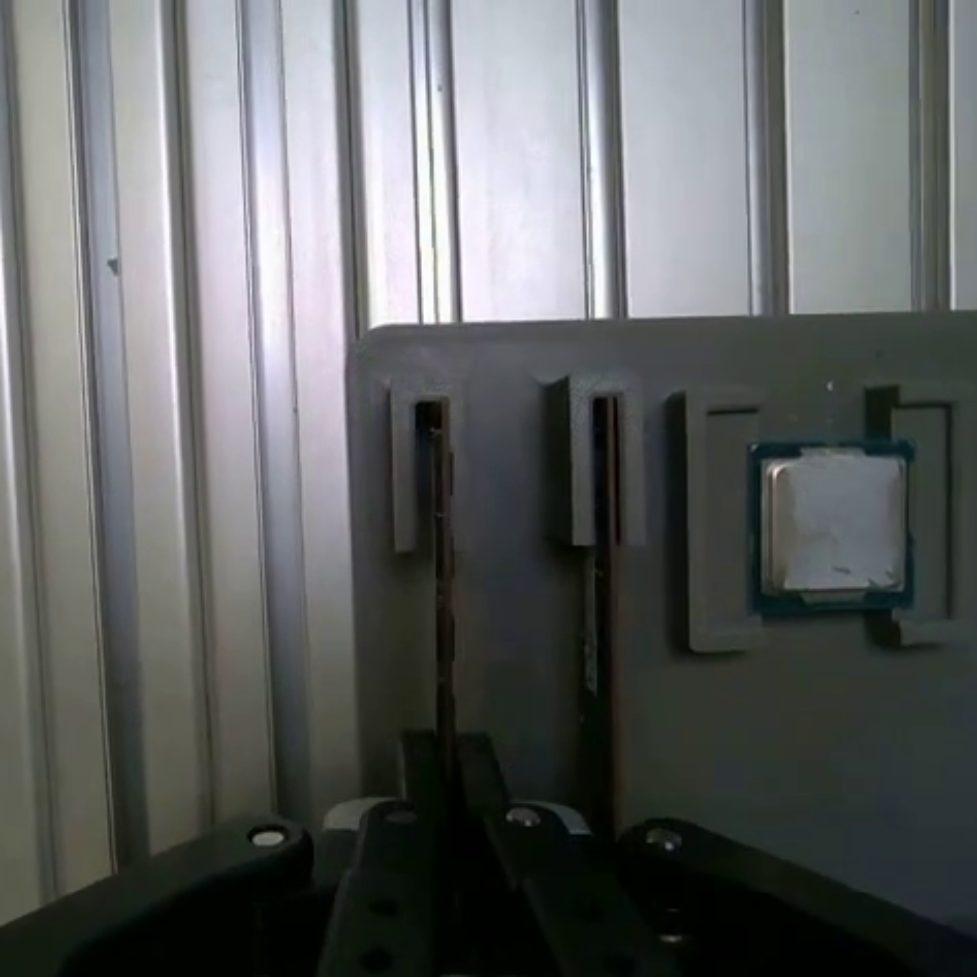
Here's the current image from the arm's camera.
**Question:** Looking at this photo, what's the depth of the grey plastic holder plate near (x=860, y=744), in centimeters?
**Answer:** about 19.0cm

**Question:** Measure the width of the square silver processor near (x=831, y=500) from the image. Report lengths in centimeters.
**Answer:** about 3.2cm

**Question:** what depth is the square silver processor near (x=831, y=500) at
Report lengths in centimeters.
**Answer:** about 17.6cm

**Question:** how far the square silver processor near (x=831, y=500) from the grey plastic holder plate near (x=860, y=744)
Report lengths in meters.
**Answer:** about 0.061m

